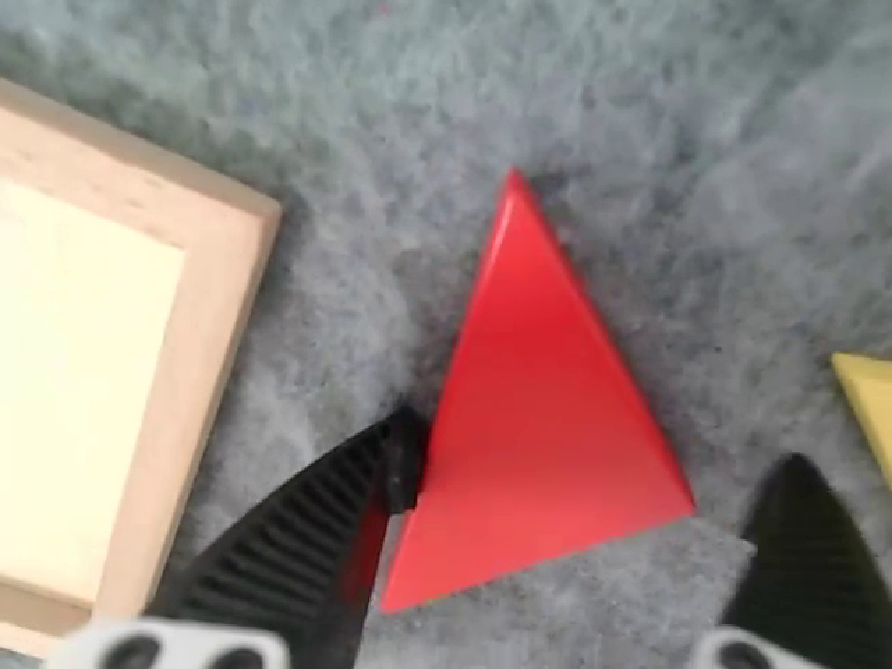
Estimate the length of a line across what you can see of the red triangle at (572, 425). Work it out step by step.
True span ≈ 4.4 cm
Endpoints: (443, 388), (672, 455)
Span in the image = √((672 − 443)² + (455 − 388)²) = 239 px
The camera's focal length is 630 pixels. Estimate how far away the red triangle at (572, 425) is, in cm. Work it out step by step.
Distance from the camera = focal length × true span / span in the image = 630 × 4.4 / 239 = 11.6 cm
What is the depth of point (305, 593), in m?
0.083
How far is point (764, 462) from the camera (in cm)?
11.9
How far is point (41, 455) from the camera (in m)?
0.128
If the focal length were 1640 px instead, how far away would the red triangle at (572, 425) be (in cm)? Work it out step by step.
Distance from the camera = focal length × true span / span in the image = 1640 × 4.4 / 239 = 30.2 cm
